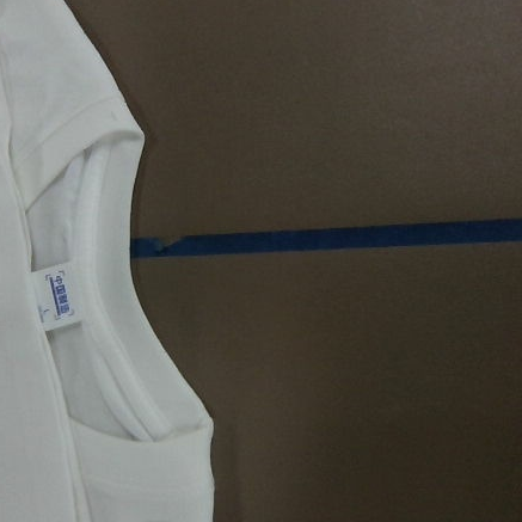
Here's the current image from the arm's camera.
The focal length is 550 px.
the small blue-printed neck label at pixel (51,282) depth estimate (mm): 277
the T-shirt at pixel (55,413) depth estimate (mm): 264
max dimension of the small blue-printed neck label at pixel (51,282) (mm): 31
